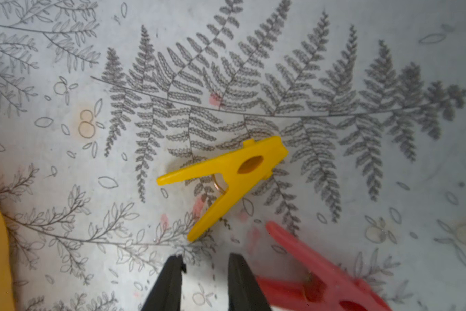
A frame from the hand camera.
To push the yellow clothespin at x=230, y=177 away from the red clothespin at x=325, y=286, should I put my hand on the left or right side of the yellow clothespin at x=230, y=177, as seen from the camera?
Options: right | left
right
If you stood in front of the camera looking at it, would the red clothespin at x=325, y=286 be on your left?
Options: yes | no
yes
